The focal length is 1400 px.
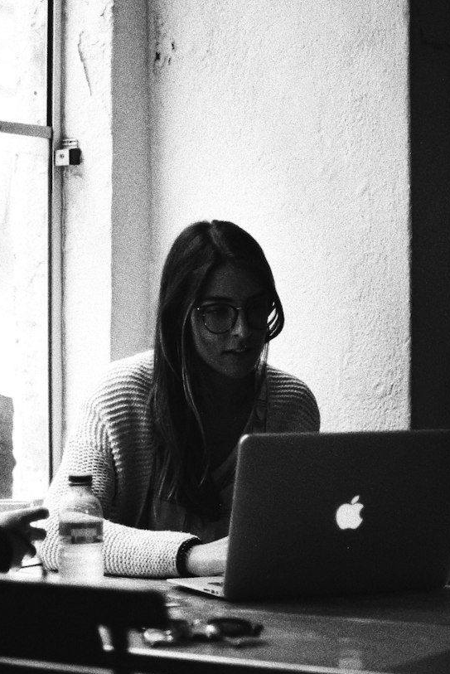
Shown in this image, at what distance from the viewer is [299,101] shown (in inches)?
133

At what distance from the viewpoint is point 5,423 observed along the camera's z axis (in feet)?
11.9

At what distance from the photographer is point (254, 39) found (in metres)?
3.47

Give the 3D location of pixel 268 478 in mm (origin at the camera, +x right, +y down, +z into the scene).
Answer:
(68, 220, 2192)

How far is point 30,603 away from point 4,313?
208 cm

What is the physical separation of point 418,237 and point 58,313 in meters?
1.04

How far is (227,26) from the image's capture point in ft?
11.6

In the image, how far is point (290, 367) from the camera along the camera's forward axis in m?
3.38

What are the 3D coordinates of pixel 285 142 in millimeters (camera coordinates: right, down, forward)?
(147, -475, 3405)

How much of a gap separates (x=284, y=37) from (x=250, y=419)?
102cm

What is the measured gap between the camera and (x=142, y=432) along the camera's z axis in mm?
2910

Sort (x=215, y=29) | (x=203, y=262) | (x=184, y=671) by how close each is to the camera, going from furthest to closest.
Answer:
1. (x=215, y=29)
2. (x=203, y=262)
3. (x=184, y=671)

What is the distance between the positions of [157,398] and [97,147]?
967mm

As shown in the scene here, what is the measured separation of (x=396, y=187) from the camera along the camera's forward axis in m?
3.16

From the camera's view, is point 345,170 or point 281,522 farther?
point 345,170

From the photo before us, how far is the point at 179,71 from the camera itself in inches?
143

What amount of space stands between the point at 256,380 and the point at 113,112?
1.00 meters

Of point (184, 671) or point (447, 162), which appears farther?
point (447, 162)

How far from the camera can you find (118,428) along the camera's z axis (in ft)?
9.49

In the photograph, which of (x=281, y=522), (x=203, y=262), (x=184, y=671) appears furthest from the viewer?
(x=203, y=262)

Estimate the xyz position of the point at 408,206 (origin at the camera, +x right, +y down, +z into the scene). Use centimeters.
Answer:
(41, -29, 313)

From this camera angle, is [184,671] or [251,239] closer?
[184,671]

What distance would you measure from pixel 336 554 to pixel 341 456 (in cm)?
19
